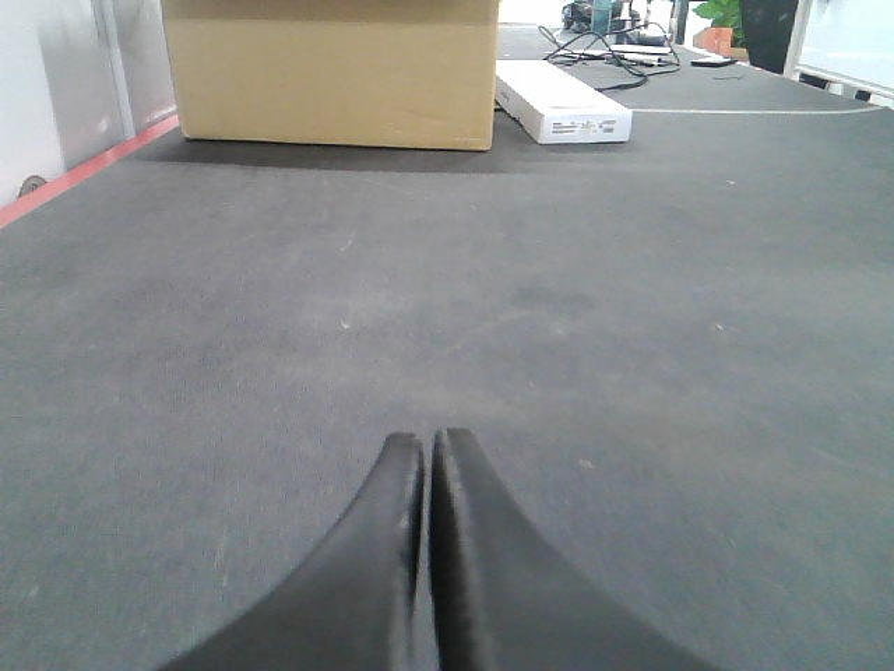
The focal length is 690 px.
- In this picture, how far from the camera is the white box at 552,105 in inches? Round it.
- 43 inches
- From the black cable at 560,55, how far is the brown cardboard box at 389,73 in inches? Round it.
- 50 inches
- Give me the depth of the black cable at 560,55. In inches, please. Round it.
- 82 inches
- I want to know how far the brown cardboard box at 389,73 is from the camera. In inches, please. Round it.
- 38 inches
